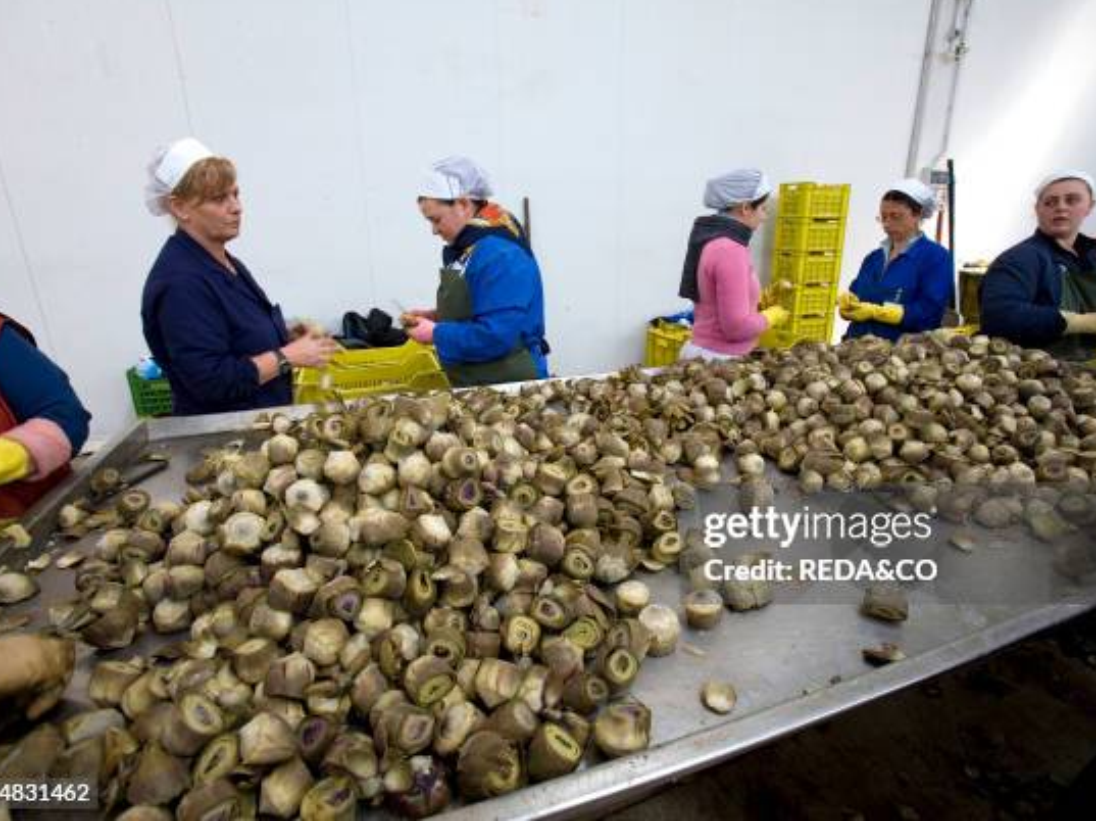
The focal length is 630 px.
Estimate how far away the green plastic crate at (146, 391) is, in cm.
377.9
